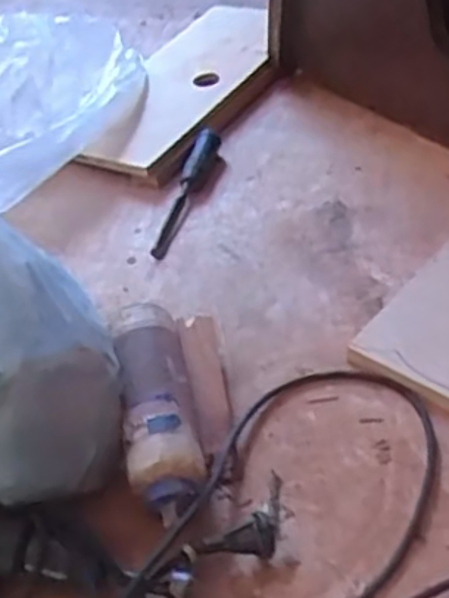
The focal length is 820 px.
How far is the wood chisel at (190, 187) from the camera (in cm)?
91.7
